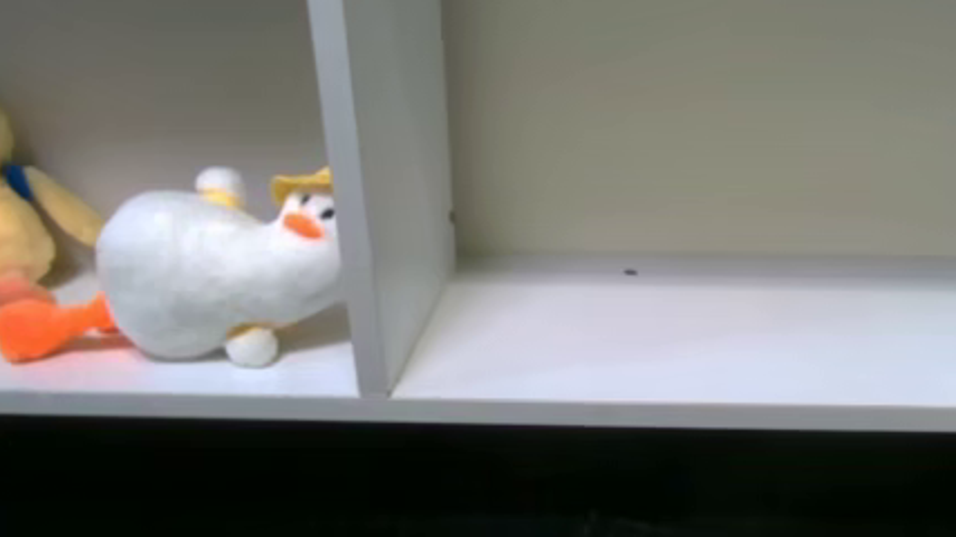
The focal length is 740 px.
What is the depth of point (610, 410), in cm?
31.9
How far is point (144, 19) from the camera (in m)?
0.405
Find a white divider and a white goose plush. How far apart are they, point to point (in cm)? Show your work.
White divider: at (372, 3), depth ≈ 29.6 cm
White goose plush: at (213, 278), depth ≈ 31.9 cm
Difference in the image plane ≈ 13.2 cm
Depth difference = 31.9 - 29.6 = 2.3 cm
Straight-line distance = sqrt(difference in the image plane^2 + depth difference^2) = sqrt(13.2^2 + 2.3^2) = 13.4 cm
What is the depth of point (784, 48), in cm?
41.8
